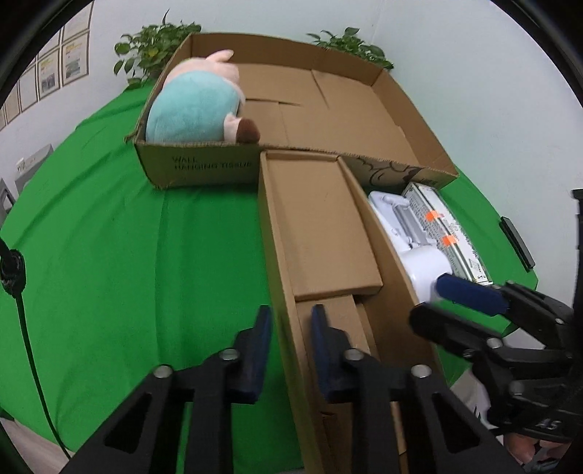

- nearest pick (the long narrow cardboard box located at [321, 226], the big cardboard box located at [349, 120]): the long narrow cardboard box
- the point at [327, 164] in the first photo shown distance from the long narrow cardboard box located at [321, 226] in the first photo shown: 78mm
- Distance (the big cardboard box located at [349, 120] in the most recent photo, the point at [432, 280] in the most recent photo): 323mm
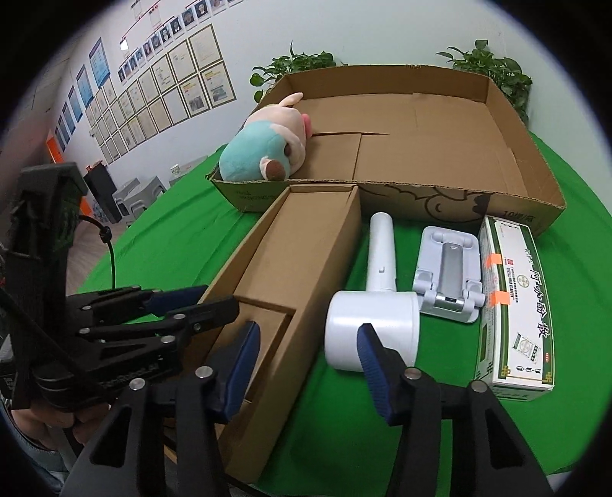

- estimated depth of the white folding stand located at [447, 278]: 170mm
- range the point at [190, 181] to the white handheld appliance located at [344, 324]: 574mm
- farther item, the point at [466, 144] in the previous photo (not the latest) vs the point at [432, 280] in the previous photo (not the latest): the point at [466, 144] in the previous photo (not the latest)
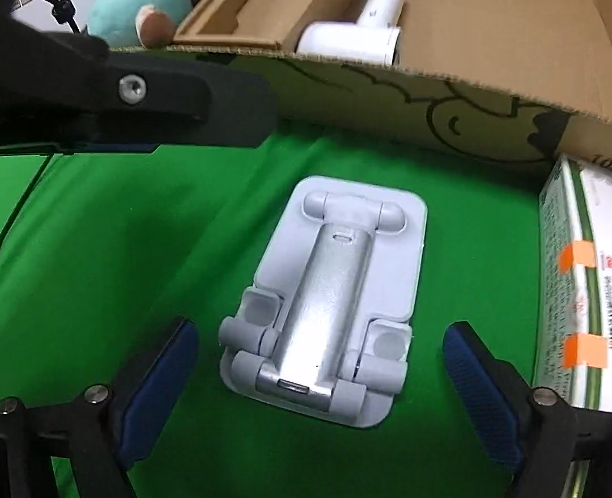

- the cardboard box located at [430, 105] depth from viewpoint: 149mm
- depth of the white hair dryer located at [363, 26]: 169mm
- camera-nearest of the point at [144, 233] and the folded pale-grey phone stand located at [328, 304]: the folded pale-grey phone stand located at [328, 304]
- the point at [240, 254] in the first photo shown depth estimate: 192mm
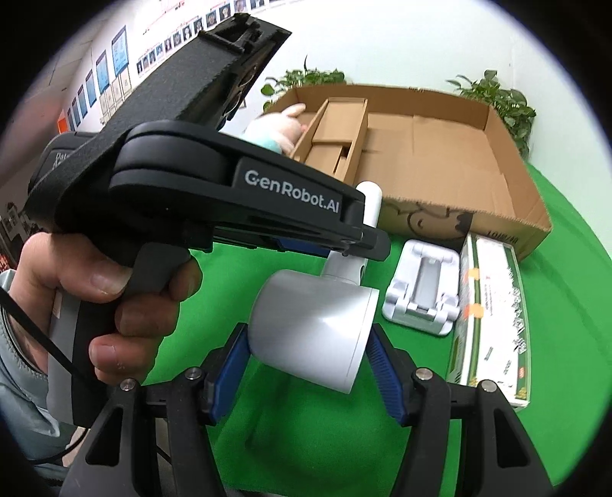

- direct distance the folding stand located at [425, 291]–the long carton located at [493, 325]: 68mm
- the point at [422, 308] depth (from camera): 165mm
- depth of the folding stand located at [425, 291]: 179mm
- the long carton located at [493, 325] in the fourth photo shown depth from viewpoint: 124mm
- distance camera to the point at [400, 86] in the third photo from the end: 355mm
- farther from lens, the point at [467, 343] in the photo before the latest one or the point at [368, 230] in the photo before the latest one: the point at [368, 230] in the photo before the latest one
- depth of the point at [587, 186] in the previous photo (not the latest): 123mm
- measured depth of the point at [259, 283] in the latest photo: 239mm
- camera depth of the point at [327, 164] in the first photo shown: 204mm
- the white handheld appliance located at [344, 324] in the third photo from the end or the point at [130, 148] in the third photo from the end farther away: the point at [130, 148] in the third photo from the end
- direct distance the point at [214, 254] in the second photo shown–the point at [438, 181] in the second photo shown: 309mm
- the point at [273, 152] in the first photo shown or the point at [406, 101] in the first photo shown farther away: the point at [406, 101] in the first photo shown
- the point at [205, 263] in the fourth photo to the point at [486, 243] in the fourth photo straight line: 323mm
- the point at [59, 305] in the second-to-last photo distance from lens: 154mm
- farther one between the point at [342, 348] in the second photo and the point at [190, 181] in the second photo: the point at [190, 181] in the second photo
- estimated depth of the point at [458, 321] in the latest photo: 162mm
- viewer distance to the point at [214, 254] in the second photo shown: 292mm
